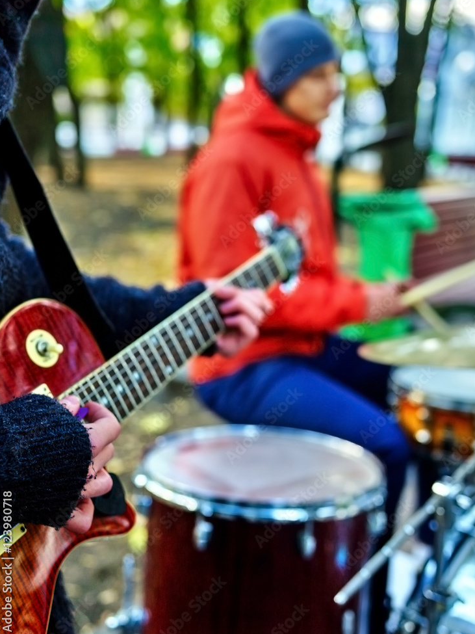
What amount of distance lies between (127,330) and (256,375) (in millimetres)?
1085

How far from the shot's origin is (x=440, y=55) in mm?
9612

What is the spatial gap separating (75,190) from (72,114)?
173 centimetres

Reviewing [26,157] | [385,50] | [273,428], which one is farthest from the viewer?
[385,50]

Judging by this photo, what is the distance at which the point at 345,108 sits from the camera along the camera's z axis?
1264cm

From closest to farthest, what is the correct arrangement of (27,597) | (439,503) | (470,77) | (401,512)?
1. (27,597)
2. (439,503)
3. (401,512)
4. (470,77)

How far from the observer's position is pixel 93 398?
4.51ft

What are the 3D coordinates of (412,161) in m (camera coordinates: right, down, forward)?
(2.02, -1.78, 8.08)

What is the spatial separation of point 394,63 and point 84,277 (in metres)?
7.76

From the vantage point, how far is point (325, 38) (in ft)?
9.94

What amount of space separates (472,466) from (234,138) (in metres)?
1.68

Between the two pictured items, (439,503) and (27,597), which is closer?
(27,597)

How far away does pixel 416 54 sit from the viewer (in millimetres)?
8150

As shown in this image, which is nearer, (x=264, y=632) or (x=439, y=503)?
(x=439, y=503)

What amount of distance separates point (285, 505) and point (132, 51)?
18.4m

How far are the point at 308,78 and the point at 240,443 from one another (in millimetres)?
1578

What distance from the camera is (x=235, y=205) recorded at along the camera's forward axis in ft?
8.77

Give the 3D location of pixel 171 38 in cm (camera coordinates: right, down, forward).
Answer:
(-158, -663, 1671)

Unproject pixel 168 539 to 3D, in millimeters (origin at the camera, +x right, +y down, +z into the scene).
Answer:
(-204, 657, 2078)

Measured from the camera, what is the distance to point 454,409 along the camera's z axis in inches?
99.5

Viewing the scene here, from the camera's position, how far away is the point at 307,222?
9.43 feet

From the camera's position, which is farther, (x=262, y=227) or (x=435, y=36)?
(x=435, y=36)

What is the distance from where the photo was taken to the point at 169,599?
209cm
